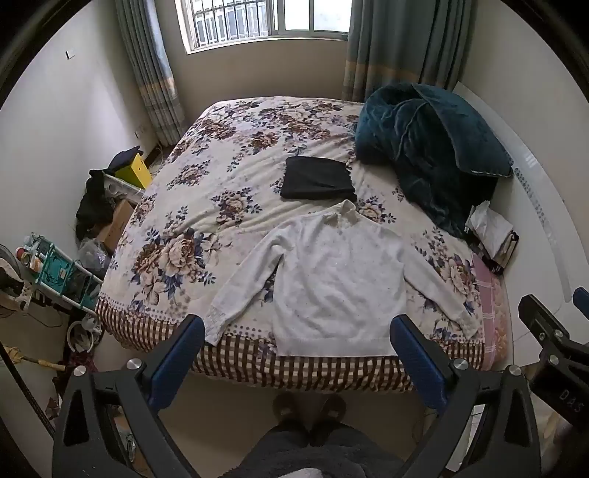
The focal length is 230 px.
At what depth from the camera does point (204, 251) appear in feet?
2.592

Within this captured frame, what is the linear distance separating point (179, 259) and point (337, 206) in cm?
65.0

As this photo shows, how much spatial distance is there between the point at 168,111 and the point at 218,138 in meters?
0.971

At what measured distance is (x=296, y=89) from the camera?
1530 mm

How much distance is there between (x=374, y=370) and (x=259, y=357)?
36.4 centimetres

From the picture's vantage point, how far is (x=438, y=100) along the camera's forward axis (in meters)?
0.823

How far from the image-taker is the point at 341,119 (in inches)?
48.15

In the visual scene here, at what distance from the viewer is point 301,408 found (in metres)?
0.909

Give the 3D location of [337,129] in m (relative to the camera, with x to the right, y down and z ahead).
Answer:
(0.225, -0.701, 1.155)

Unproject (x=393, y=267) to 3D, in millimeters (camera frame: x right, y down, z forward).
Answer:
(348, 63, 770)

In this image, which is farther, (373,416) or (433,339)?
(373,416)

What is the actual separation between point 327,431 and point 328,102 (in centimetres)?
188.4

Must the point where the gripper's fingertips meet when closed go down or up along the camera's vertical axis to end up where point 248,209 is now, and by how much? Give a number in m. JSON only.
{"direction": "up", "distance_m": 0.200}

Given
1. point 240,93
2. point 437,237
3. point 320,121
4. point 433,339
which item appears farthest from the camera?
point 240,93

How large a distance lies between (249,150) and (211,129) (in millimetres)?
418

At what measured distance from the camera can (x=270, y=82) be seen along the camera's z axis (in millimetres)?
1483

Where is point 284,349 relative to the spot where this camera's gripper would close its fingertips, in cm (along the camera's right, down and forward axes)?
(-4.2, 26.2, 49.8)

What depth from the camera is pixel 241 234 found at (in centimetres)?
82.4

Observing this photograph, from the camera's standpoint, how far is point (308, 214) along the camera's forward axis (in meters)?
0.862

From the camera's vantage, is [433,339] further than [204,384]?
No

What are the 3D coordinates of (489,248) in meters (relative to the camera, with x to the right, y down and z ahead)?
(0.892, -0.011, 0.766)

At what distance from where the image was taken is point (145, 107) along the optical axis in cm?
145.5

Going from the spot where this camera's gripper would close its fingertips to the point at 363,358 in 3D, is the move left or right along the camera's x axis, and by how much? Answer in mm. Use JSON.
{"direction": "right", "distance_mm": 205}

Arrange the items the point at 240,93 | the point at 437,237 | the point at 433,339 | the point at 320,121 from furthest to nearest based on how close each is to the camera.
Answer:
the point at 240,93
the point at 320,121
the point at 437,237
the point at 433,339

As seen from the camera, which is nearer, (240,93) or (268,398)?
(268,398)

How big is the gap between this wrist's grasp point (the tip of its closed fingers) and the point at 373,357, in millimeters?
626

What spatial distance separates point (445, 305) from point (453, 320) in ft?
0.224
